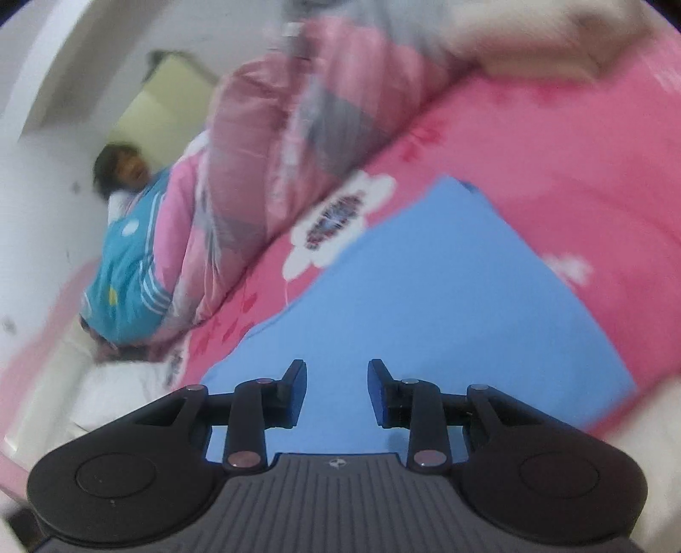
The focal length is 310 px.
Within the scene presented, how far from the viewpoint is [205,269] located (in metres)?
0.68

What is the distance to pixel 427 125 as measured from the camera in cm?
47.9

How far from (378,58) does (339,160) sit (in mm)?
214

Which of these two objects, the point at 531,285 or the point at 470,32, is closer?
the point at 531,285

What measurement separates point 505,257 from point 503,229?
0.094ft

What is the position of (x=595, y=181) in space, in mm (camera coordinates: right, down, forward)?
(200, -85, 175)

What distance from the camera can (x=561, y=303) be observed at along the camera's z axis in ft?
0.50

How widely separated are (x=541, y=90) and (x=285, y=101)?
20.28 inches

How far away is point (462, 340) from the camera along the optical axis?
0.19 m

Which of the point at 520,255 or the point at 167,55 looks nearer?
the point at 520,255

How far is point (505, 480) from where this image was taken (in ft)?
0.16

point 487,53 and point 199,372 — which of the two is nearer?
point 487,53

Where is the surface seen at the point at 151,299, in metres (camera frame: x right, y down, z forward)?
(-0.483, 0.021, 0.725)

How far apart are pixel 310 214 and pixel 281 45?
393 mm

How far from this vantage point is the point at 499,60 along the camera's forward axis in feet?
1.11

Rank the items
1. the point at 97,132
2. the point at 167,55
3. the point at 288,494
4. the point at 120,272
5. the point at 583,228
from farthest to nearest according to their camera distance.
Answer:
1. the point at 97,132
2. the point at 167,55
3. the point at 120,272
4. the point at 583,228
5. the point at 288,494

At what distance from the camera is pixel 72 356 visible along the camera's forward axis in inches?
40.22

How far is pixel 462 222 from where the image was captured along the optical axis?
25.7 cm

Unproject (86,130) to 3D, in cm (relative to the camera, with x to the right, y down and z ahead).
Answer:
(-225.2, -144.4, 190.0)

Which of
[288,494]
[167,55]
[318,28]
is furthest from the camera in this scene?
[167,55]

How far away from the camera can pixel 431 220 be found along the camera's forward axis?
298 mm

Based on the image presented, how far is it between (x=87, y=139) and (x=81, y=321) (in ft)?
6.39

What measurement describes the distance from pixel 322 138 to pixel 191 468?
21.93 inches
